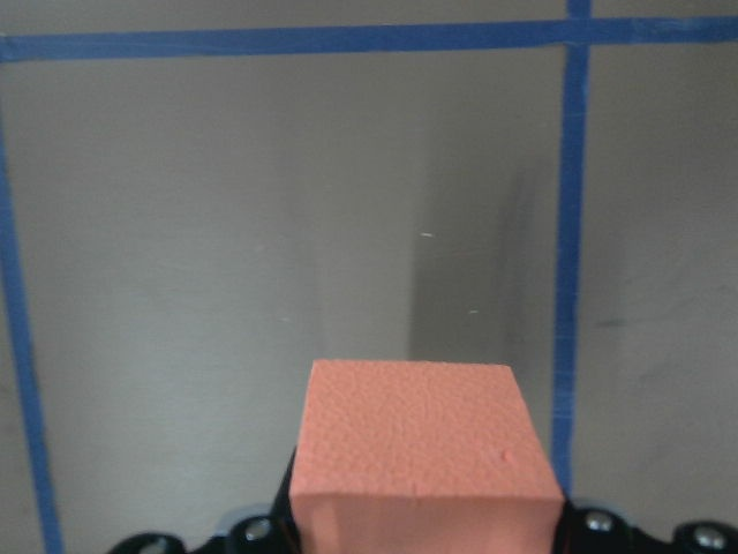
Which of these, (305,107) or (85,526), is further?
(85,526)

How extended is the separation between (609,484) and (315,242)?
0.17 metres

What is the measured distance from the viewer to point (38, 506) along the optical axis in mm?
258

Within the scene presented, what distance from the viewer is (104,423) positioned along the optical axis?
248 mm

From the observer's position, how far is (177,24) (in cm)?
21.3

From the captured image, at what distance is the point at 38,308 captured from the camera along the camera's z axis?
0.781ft

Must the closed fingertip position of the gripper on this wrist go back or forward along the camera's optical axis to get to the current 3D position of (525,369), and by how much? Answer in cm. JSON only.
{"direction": "forward", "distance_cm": 7.5}

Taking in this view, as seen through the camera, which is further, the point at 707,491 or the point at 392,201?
the point at 707,491

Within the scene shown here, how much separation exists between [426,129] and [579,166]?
0.211 ft

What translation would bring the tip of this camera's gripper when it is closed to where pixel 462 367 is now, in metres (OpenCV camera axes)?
(0.016, -0.030, 0.006)

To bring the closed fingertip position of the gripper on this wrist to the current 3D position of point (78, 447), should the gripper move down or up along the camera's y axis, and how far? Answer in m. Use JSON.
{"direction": "down", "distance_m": 0.021}

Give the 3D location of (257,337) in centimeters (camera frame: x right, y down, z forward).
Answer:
(-5.0, 2.6, 23.7)

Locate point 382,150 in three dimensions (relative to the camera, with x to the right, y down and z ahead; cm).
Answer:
(0.5, -5.3, 21.9)

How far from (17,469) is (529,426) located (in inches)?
9.67

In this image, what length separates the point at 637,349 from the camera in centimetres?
23.2

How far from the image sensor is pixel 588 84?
0.21 m

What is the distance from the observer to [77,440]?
0.820ft

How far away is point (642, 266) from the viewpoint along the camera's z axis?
0.23m

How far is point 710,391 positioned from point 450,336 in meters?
0.12

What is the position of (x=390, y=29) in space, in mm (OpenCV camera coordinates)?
(8, -98, 210)

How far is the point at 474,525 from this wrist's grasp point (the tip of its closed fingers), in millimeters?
45

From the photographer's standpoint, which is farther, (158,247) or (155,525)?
(155,525)

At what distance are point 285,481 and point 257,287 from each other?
12.1 centimetres

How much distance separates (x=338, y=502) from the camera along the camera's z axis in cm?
11.5

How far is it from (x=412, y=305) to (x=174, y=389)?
4.51 inches
